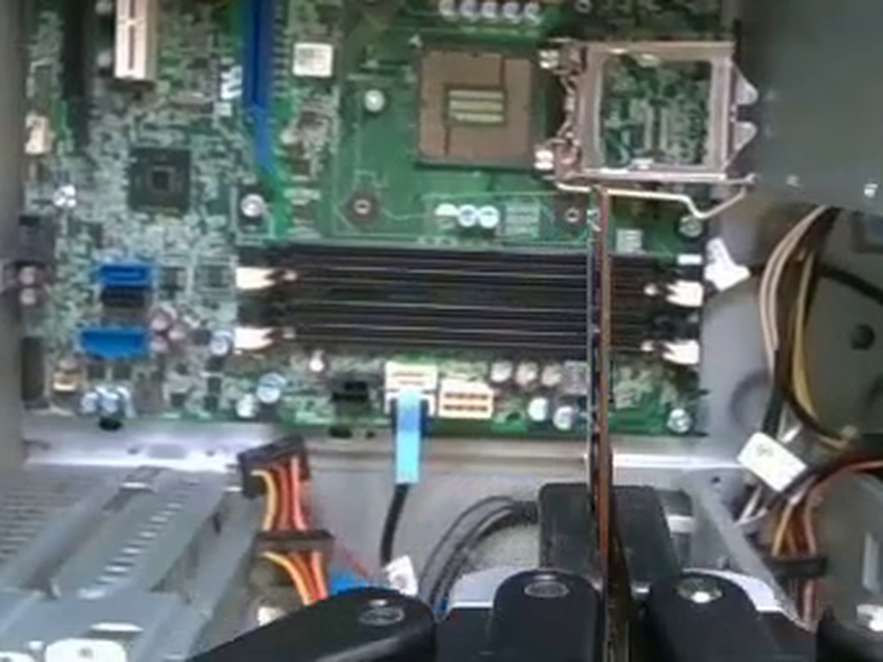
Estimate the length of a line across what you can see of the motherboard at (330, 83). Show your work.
True span ≈ 24.6 cm
Endpoints: (26, 69), (737, 102)
Apparent span = √((737 - 26)² + (102 - 69)²) = 712 px
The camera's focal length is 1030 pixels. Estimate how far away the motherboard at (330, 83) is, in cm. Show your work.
Depth = focal length · true span / apparent span = 1030 · 24.6 / 712 = 35.6 cm
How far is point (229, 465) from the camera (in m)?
0.372
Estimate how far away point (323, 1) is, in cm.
35.8
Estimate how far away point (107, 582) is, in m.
0.273
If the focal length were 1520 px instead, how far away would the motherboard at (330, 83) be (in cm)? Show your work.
Depth = focal length · true span / apparent span = 1520 · 24.6 / 712 = 52.5 cm
